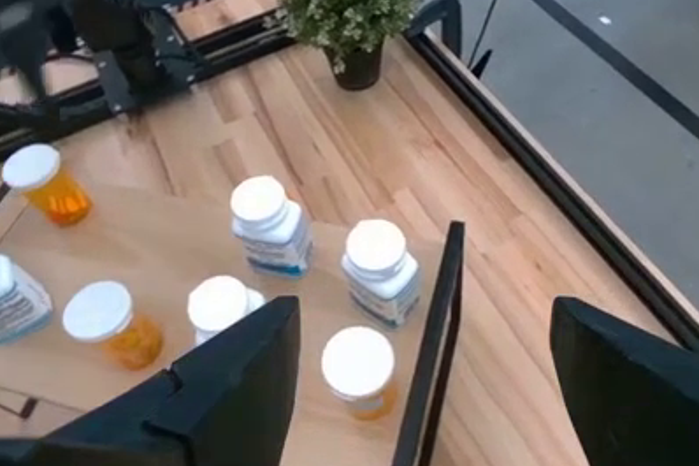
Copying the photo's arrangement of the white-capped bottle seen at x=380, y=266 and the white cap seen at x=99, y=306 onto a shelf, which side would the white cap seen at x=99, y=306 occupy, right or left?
Left.
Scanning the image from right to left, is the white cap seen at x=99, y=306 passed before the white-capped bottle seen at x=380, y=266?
No.
